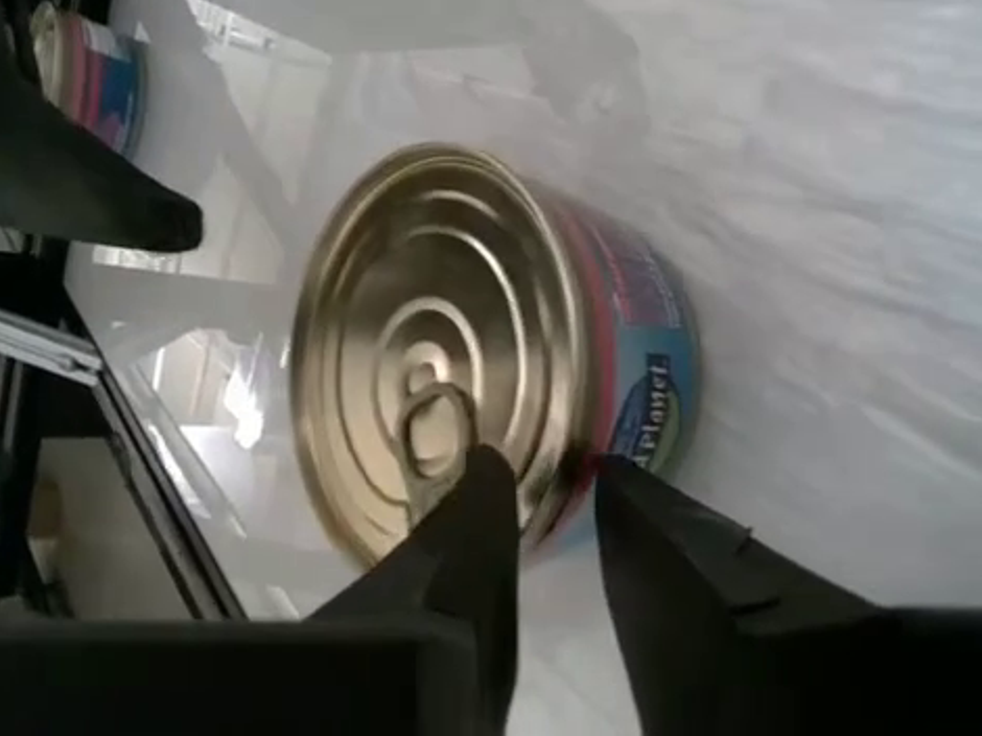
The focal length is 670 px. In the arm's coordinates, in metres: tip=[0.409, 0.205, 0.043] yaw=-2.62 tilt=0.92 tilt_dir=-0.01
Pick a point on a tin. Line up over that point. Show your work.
Tin: pixel (494, 327)
Where the gripper would land: (556, 475)
Gap right in the picture ≈ -0.011 m
Gap up in the picture ≈ 0.025 m
Picture right, in the arm's axes = (cos(yaw), sin(yaw)) = (cos(-2.62), sin(-2.62)) = (-0.867, -0.498)
Picture up, in the arm's axes = (-sin(yaw), cos(yaw)) = (0.498, -0.867)
Move = gap right × picture right + gap up × picture up = -0.011 × (-0.867, -0.498) + 0.025 × (0.498, -0.867) = (0.022, -0.016) m
Goal = tip + move = (0.409, 0.205) + (0.022, -0.016) = (0.431, 0.189) m
Distance to move = √(0.022² + (-0.016)²) = 0.027 m
Already lined up (within 0.02 m)? 0.027 ≥ 0.02, so no
